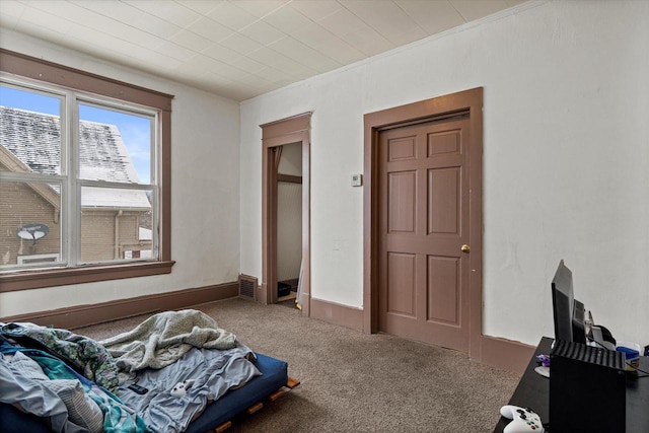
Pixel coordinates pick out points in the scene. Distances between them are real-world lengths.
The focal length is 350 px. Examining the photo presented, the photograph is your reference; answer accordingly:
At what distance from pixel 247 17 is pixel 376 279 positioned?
8.94 ft

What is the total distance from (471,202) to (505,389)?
4.72 ft

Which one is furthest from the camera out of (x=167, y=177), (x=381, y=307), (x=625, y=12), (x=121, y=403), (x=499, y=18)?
(x=167, y=177)

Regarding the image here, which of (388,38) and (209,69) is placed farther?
(209,69)

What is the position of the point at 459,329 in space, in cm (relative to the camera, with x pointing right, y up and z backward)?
(121, -100, -310)

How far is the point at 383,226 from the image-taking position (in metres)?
3.64

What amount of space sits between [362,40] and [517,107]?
1505mm

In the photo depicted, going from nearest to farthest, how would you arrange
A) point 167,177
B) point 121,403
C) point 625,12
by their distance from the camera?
point 121,403
point 625,12
point 167,177

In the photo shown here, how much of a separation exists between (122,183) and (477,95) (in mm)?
3854

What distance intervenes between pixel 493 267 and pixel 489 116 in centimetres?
125

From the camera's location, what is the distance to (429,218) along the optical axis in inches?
130

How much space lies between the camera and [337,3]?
8.83 ft

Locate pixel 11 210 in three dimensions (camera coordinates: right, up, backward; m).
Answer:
(-2.97, 0.06, -3.30)

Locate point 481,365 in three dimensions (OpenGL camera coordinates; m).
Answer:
(1.27, -1.21, -2.82)

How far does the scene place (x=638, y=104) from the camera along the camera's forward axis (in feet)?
7.45

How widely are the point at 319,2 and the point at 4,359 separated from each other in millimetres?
2868

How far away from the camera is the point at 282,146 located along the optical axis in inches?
201

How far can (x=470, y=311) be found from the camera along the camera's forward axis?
2.98m

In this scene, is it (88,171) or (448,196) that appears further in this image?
(88,171)

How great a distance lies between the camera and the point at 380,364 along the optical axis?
9.32 feet

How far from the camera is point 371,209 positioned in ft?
11.9

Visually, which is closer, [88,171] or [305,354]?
[305,354]

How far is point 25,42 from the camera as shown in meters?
3.30
